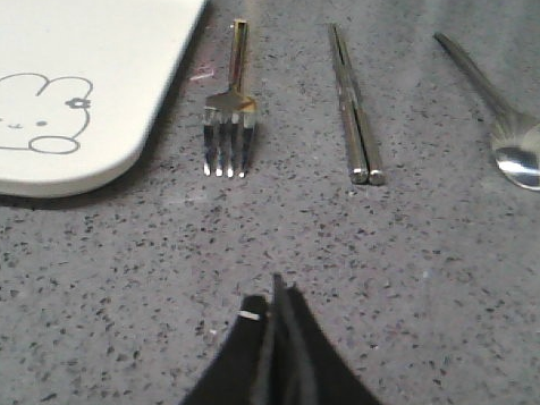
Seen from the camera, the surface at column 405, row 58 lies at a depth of 0.352 meters.
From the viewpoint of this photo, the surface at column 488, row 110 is 0.306 meters away.
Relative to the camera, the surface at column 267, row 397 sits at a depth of 0.080 meters.
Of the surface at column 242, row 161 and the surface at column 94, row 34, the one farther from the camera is the surface at column 94, row 34.
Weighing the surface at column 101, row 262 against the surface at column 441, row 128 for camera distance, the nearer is the surface at column 101, row 262.
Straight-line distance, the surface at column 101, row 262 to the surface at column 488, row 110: 0.223 meters.
